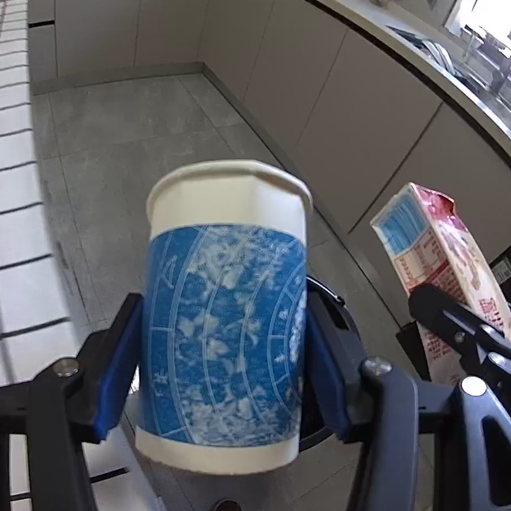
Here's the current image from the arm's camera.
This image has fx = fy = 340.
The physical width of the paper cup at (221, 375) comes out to 4.7 centimeters.
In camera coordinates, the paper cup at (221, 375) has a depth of 8.1 centimeters.
